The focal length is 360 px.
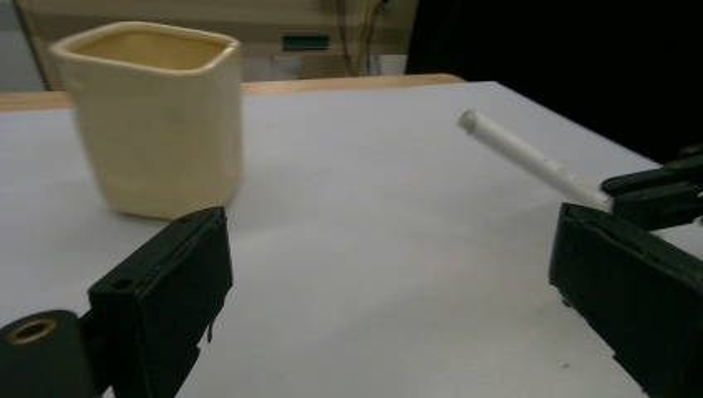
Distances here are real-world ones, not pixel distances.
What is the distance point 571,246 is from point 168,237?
90 mm

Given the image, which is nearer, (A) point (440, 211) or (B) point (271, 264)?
(B) point (271, 264)

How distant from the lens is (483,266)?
0.267 meters

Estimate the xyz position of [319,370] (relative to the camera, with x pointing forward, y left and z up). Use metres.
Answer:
(0.187, 0.017, -0.089)

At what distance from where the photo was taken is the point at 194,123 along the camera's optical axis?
202 millimetres

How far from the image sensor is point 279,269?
23.6 cm

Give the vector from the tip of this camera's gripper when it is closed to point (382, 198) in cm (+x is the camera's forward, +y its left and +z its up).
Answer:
(20.2, -1.7, 0.8)

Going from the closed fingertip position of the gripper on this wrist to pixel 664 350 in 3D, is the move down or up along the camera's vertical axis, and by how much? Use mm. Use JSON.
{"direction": "down", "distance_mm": 19}

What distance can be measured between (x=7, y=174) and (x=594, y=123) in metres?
1.447

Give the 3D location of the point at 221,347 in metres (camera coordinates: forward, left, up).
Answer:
(0.188, 0.069, -0.078)

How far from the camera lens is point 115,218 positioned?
9.79 inches

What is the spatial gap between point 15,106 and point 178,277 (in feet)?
1.486

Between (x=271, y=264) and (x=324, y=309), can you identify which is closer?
(x=324, y=309)

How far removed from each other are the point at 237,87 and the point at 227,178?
0.063 meters

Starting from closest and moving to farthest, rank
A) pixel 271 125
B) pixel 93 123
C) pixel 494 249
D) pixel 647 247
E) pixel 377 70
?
pixel 647 247, pixel 93 123, pixel 494 249, pixel 271 125, pixel 377 70

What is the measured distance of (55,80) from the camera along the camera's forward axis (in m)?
1.142

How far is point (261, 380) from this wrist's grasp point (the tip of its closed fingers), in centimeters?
11.9

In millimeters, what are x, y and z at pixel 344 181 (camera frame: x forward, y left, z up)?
(327, 7, 16)

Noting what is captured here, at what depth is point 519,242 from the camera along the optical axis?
29.6 centimetres

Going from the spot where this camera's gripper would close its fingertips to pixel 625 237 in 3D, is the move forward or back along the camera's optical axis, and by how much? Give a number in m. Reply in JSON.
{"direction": "back", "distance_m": 0.042}

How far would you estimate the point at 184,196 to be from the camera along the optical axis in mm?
231

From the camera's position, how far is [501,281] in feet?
0.845

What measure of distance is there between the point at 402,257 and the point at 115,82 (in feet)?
0.670

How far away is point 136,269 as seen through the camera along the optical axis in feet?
0.208

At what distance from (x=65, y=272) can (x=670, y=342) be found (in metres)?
0.268

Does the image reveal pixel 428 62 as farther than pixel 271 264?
Yes

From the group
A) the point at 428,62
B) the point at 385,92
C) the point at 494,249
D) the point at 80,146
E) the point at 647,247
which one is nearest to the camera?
the point at 647,247
